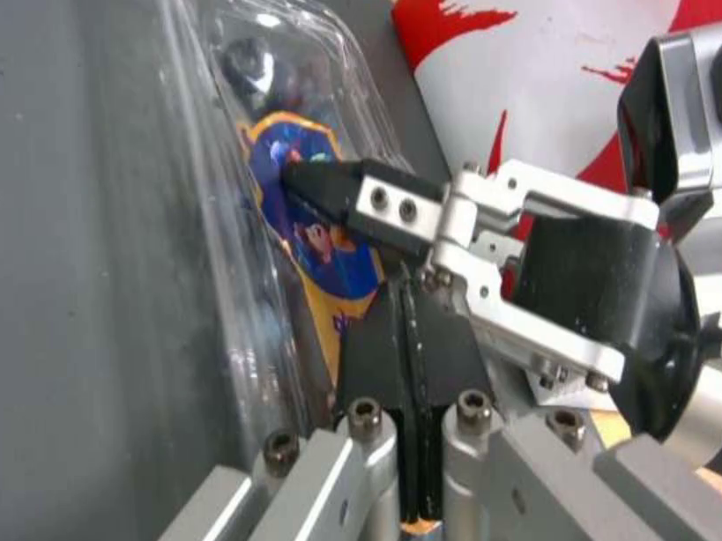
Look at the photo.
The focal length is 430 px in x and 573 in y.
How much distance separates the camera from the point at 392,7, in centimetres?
40.1 cm
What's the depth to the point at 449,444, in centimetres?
9.4 cm
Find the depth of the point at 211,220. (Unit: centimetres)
15.4 cm
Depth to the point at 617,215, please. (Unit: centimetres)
11.3 cm
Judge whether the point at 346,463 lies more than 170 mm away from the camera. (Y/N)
N
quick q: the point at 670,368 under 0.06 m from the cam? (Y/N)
N
